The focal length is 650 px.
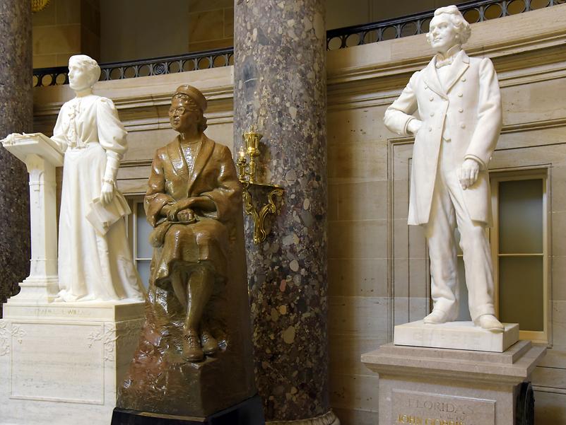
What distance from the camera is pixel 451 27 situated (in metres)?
4.12

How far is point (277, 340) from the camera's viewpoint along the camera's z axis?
5.35 m

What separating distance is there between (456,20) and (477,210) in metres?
1.23

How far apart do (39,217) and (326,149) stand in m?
2.50

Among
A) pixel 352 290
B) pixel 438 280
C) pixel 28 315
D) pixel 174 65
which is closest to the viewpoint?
pixel 438 280

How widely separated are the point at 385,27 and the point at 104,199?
3.14m

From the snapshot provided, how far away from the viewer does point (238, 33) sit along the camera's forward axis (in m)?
5.82

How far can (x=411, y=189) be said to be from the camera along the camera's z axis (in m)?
4.29

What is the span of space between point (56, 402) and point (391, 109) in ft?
10.8

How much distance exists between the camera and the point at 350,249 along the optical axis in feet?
20.3

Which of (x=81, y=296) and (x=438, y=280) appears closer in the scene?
(x=438, y=280)

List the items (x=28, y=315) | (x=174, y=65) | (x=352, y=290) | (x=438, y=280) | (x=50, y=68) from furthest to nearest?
(x=174, y=65)
(x=50, y=68)
(x=352, y=290)
(x=28, y=315)
(x=438, y=280)

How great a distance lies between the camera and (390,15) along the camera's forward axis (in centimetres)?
852

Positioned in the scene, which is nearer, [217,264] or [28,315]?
[217,264]

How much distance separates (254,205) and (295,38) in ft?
4.87

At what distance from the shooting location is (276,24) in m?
5.57

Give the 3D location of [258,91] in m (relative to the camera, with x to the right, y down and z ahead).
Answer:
(-0.20, -1.03, 5.57)

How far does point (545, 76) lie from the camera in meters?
5.41

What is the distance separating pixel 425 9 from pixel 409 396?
19.0 feet

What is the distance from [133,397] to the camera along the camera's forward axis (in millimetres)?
4252

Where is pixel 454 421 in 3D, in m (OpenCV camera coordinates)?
(0.98, 1.19, 3.72)

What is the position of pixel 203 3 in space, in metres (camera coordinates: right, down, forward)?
(-1.14, -2.97, 9.31)

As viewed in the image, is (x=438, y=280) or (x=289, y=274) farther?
(x=289, y=274)
